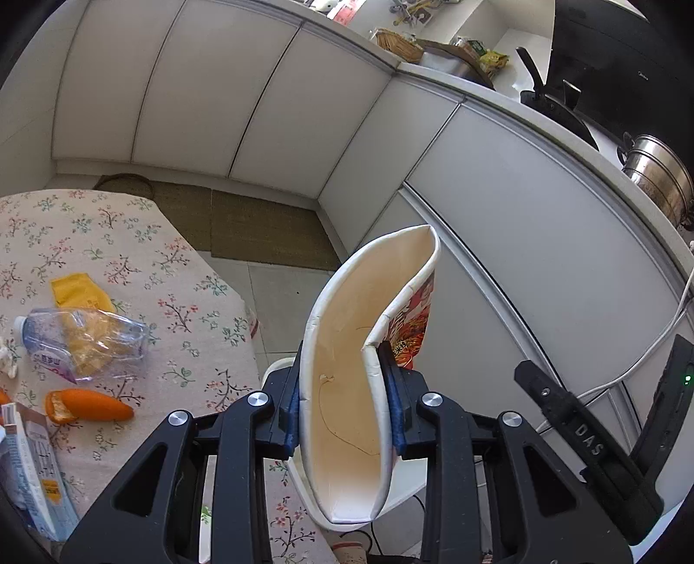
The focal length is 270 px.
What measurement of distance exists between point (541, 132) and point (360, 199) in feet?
2.07

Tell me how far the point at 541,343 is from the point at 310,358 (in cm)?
51.0

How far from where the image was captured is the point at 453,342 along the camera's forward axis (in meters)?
0.58

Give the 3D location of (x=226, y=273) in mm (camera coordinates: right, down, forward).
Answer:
(-343, -29, 710)

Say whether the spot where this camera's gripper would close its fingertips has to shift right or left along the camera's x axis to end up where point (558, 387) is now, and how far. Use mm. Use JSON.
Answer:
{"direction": "right", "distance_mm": 133}

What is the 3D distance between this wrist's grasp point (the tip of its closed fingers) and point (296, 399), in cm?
5.3

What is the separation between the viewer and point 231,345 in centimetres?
29.5

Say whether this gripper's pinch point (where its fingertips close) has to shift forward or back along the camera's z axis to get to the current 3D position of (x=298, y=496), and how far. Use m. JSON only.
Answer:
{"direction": "forward", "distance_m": 0.074}

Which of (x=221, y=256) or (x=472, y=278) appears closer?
(x=472, y=278)

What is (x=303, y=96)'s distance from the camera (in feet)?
2.49

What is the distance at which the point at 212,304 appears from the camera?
32.0cm

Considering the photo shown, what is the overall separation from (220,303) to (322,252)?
71.5 cm

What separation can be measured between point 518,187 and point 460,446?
23.13 inches

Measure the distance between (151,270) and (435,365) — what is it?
2.021 ft

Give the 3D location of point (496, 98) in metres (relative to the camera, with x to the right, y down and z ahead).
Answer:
(0.369, -0.455, 0.462)

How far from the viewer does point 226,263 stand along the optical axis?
0.74 metres

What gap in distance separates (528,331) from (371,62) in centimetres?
97.8

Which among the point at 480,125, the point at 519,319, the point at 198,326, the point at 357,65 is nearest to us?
the point at 198,326

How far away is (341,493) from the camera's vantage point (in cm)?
7.9

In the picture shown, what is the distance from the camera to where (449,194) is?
61.3 cm

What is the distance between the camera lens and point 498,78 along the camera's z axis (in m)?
0.94

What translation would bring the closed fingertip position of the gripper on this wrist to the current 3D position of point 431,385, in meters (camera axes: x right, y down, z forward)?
(0.211, 0.217, 0.480)

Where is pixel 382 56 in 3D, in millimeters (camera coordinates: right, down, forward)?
(131, -821, 702)

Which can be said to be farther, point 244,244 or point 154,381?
point 244,244

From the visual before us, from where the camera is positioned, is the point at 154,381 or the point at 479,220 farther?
the point at 479,220

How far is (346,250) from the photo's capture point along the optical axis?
0.94m

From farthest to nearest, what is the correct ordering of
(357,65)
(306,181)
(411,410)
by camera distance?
(306,181), (357,65), (411,410)
